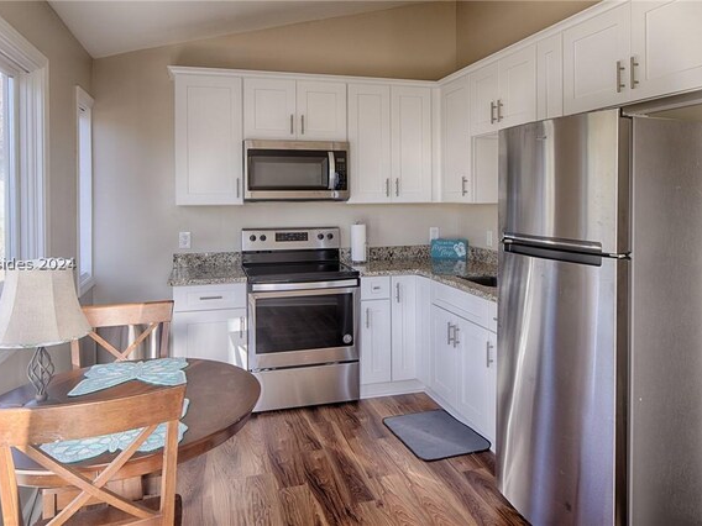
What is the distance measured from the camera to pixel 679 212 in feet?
5.98

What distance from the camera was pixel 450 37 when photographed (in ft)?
14.5

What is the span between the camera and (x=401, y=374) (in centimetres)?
380

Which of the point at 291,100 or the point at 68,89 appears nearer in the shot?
the point at 68,89

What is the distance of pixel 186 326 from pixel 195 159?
3.66 feet

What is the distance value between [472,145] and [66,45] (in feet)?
8.21

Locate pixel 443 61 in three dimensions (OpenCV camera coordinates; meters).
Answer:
(0.75, -1.65, 4.41)

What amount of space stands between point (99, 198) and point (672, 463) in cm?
364

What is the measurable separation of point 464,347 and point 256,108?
6.90 feet

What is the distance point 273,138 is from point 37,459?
9.36ft

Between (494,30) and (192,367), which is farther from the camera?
(494,30)

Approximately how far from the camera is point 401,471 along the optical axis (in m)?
2.79

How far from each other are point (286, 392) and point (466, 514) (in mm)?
1527

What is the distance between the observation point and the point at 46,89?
2.68 m

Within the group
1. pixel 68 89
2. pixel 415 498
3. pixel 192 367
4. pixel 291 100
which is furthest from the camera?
pixel 291 100

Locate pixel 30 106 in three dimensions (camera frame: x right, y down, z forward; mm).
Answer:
(-1509, -736, 2590)

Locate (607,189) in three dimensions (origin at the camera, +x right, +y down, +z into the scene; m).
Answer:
(0.85, -0.24, 1.78)

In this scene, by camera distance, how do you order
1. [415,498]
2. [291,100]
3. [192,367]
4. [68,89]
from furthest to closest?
[291,100]
[68,89]
[415,498]
[192,367]

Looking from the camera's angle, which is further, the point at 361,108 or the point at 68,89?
the point at 361,108

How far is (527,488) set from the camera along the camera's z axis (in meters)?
2.22

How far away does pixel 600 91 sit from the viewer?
243 cm

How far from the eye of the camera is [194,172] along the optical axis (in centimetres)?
366

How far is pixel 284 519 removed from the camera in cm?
239
